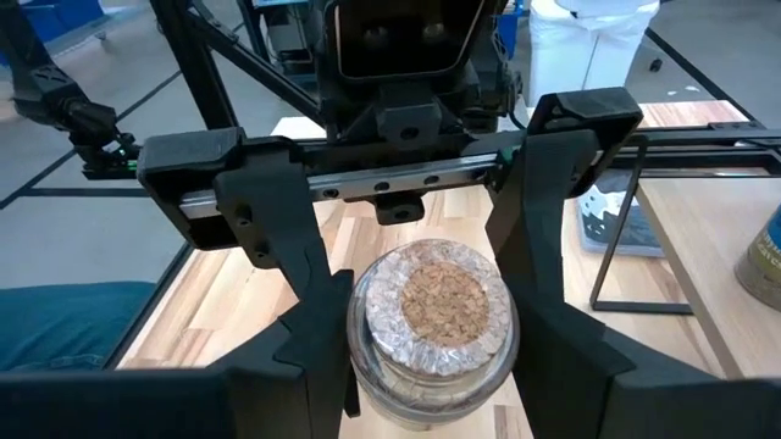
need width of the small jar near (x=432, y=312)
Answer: 36 millimetres.
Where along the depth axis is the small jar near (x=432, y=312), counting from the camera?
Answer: 80 millimetres.
